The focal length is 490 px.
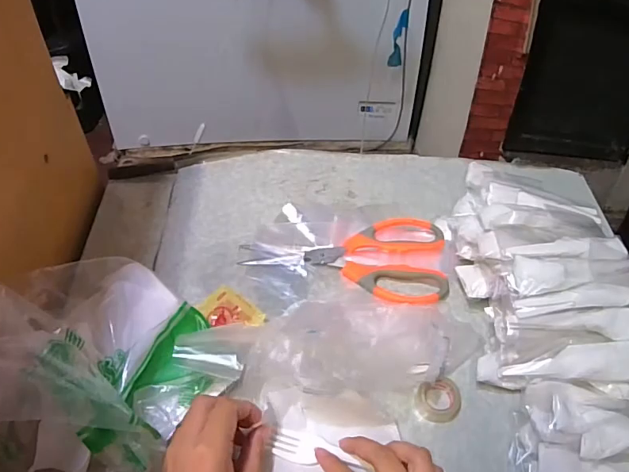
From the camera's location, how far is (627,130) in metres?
1.165

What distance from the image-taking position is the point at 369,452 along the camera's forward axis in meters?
0.314

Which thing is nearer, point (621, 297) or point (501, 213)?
point (621, 297)

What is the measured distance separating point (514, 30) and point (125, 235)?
3.002 ft

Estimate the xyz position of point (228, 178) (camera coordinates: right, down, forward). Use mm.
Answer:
(-98, -67, 557)

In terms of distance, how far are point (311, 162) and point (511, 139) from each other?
0.847 m

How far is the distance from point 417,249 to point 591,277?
0.583ft

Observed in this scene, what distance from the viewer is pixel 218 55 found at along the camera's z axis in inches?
49.31

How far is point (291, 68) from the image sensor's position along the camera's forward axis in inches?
51.70

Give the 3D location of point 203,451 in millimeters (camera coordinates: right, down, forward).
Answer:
(-65, 130, 268)

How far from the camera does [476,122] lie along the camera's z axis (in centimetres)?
114.5

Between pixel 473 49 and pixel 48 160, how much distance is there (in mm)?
931

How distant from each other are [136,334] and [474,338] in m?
0.294

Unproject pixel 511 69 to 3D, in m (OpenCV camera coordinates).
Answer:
(0.464, -0.390, 1.021)

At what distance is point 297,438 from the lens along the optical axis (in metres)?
0.356

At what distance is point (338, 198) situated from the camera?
544 millimetres

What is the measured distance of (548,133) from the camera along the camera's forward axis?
120.5 cm

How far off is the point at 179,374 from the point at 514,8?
979 millimetres

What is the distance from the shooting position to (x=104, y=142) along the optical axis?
1.448 meters
